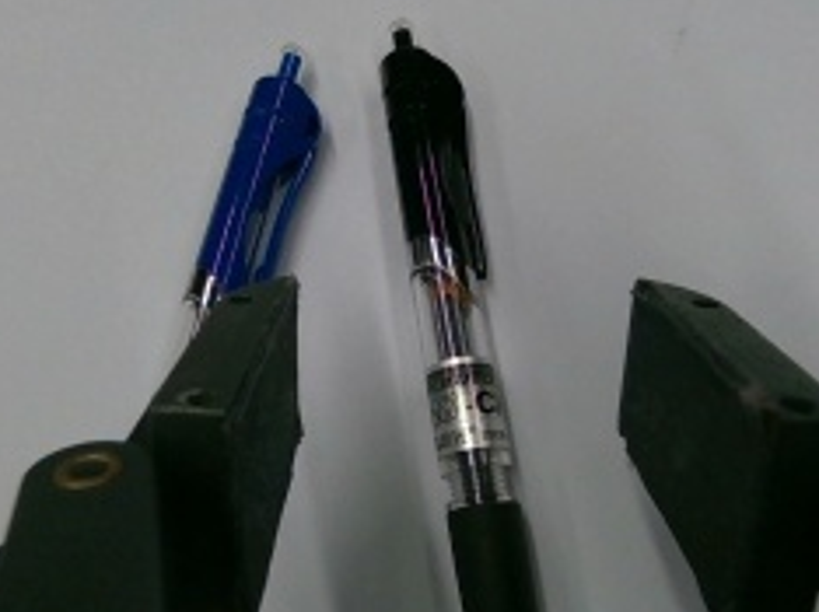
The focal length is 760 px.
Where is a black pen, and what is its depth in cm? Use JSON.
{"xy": [421, 85], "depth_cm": 15.1}
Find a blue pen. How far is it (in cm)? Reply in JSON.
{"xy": [278, 138], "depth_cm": 14.7}
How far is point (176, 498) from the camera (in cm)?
7.1
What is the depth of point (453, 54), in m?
0.165
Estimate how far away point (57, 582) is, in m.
0.054
